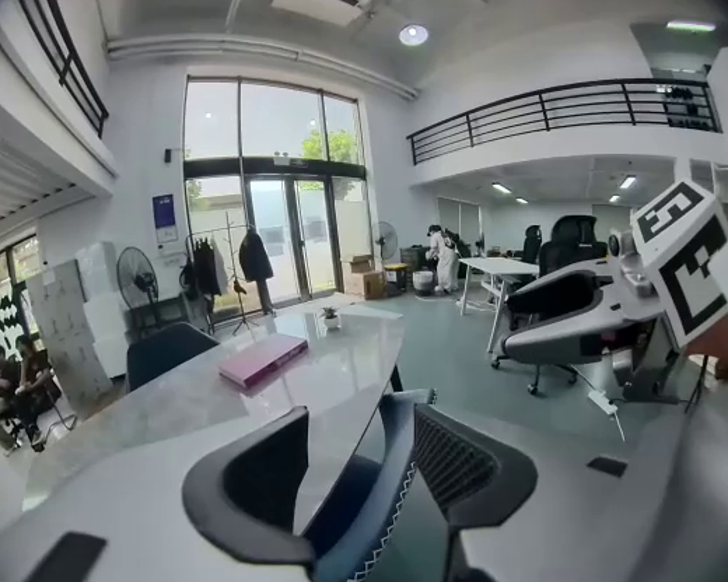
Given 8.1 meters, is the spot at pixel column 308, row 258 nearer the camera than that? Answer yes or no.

yes

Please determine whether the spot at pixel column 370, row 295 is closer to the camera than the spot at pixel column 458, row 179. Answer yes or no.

yes

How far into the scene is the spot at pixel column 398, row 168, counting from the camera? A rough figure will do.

In camera coordinates, the spot at pixel column 398, row 168 has a depth of 4.9 meters.

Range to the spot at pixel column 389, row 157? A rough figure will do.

Measured from the camera, the spot at pixel column 389, row 157 is 4.7 meters away.

